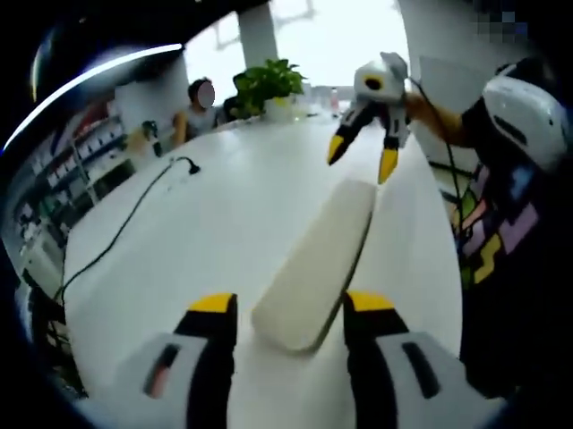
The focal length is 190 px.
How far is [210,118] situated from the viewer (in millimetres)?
1390

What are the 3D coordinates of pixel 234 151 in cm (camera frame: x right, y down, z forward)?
(-18.8, -20.0, 56.9)

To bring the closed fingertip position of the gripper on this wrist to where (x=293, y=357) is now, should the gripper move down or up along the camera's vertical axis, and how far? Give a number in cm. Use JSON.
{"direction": "down", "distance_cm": 6.5}

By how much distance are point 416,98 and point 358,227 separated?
260mm

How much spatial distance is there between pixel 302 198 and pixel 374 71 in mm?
225

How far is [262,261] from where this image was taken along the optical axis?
0.669 ft

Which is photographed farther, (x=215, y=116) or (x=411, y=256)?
(x=215, y=116)

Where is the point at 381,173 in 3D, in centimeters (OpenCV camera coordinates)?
(11.5, -5.0, 21.6)

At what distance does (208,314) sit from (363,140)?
1.853 feet

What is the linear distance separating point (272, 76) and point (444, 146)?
2085 mm

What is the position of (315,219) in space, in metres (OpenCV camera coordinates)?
(0.031, 0.009, 0.245)

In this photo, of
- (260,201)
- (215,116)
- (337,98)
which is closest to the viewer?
(260,201)

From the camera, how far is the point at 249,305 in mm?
161

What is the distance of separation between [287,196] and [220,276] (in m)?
0.168

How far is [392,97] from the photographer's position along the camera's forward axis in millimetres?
199

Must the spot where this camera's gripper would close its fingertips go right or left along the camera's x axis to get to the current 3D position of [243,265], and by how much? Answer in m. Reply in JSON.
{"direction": "left", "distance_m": 0.053}

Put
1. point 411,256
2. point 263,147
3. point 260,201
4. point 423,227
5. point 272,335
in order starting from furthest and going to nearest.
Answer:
point 263,147 > point 260,201 > point 423,227 > point 411,256 > point 272,335

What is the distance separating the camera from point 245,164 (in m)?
0.450

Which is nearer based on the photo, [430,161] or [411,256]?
[411,256]

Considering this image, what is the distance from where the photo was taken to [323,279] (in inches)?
6.58

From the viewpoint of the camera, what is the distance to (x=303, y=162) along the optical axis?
0.410 metres

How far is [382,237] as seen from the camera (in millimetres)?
205

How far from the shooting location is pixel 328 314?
13.7 cm

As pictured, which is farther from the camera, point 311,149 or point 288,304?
point 311,149

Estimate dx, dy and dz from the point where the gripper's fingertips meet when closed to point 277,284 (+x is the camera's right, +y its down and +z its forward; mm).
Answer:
(-10, 18, 45)

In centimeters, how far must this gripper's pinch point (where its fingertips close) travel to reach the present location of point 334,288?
5.7

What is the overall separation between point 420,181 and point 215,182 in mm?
429
